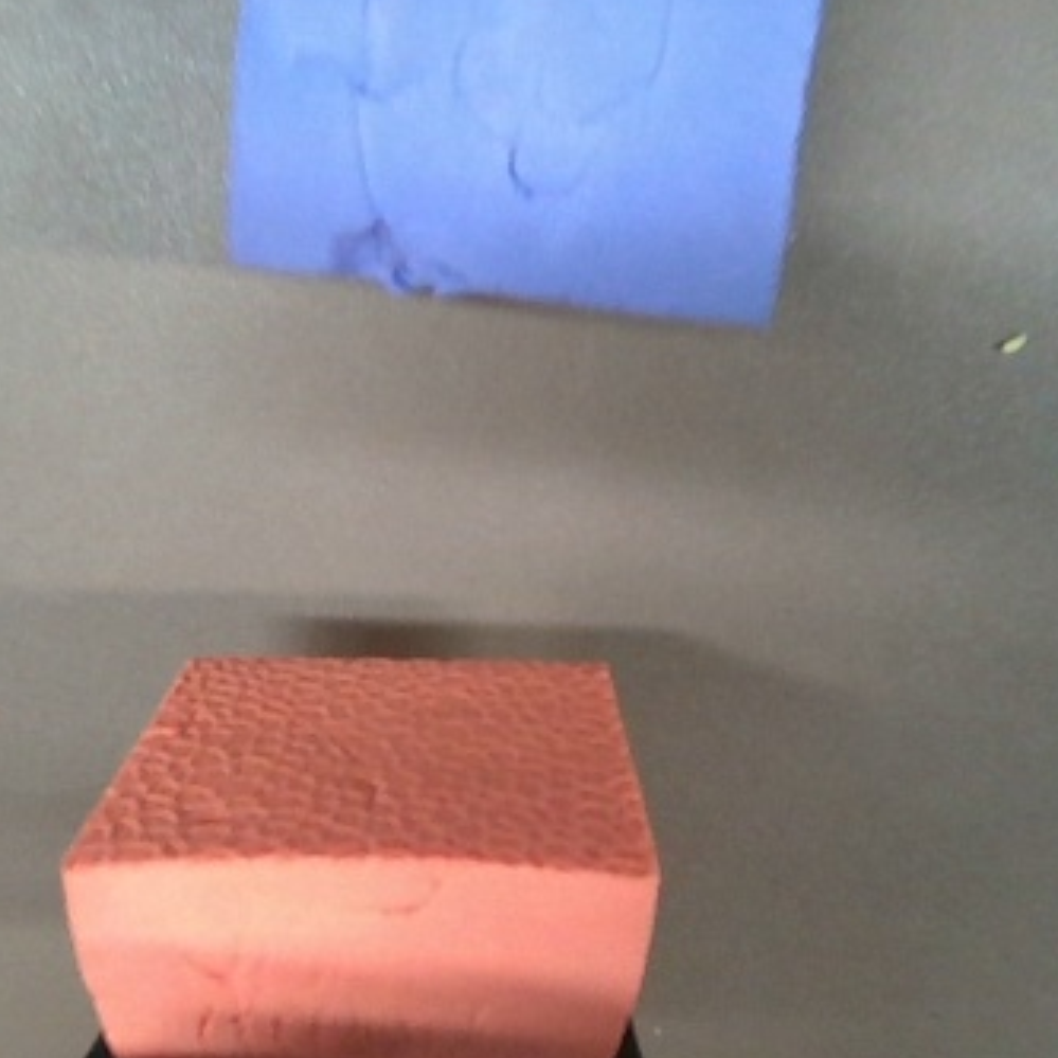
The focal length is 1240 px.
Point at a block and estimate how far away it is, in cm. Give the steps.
Pixel: (366, 881)
Edges: (94, 995), (634, 1005)
Size in pixels = sqrt((634 - 94)^2 + (1005 - 995)^2) = 540 px
Actual size ≈ 5.6 cm
Depth = focal length * actual size / size in pixels = 1240 * 5.6 / 540 = 12.9 cm
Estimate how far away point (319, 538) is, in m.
0.209
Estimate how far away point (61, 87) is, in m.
0.188
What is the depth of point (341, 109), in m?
0.132
